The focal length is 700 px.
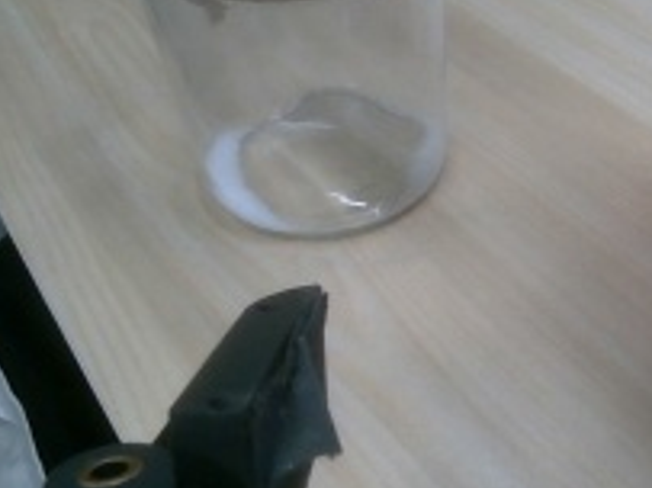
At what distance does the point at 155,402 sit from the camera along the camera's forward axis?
17.8 cm

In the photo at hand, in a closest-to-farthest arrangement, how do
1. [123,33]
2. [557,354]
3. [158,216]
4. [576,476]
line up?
[576,476] → [557,354] → [158,216] → [123,33]

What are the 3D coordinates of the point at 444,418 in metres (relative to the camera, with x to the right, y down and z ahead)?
(0.028, 0.042, 0.162)

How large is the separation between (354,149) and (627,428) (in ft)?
0.328

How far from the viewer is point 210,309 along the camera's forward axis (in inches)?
7.77

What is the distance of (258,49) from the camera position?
16.9 cm

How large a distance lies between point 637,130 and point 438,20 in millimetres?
89

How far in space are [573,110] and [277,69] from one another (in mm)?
120

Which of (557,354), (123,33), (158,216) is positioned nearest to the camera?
(557,354)

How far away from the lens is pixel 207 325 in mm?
193

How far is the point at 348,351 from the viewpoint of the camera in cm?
18.0

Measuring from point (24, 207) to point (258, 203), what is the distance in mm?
83

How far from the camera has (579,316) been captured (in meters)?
0.178

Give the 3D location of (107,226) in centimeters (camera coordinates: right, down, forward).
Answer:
(-6.6, -0.5, 22.9)

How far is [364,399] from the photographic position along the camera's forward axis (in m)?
0.169

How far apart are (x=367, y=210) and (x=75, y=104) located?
13.6 centimetres

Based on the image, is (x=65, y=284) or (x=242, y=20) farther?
(x=65, y=284)

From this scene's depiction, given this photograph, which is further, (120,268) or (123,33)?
(123,33)

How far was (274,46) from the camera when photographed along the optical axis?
16.8 cm

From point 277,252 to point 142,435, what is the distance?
0.212 feet

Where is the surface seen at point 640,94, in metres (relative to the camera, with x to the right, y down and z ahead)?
(0.114, -0.055, 0.242)

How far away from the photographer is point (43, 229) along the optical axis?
0.764 ft

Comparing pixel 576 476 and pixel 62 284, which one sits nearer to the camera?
pixel 576 476
